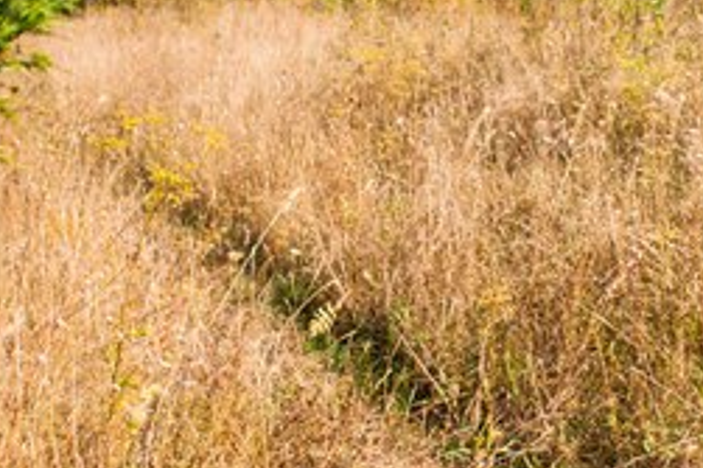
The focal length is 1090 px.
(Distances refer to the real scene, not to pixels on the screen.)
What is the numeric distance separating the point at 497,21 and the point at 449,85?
1317mm

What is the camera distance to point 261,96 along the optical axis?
7121mm

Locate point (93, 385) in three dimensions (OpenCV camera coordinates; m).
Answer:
(-0.71, 0.42, 3.31)

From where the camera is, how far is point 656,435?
3254mm

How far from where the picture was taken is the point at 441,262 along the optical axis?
4.32 metres

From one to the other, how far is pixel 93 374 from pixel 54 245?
905 millimetres

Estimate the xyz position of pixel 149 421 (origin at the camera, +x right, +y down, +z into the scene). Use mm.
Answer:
(-519, 493, 3090)

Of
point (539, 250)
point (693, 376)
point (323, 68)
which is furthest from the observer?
point (323, 68)

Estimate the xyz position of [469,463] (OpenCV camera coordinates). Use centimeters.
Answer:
(38, 73, 354)

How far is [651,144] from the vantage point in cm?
446

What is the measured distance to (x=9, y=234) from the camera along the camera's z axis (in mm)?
4488

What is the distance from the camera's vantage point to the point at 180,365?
3.44 m

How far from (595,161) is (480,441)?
155 centimetres

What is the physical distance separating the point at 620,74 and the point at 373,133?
1.46m

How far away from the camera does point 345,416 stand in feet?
11.9

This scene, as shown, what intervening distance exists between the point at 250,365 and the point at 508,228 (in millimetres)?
1359

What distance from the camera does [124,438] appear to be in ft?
9.85

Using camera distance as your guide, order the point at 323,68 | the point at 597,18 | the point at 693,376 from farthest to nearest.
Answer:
1. the point at 323,68
2. the point at 597,18
3. the point at 693,376

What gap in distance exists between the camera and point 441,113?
19.2 feet

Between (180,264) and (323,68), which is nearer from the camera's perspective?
(180,264)

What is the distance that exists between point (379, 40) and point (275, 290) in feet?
9.74

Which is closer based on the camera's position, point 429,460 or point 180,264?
point 429,460
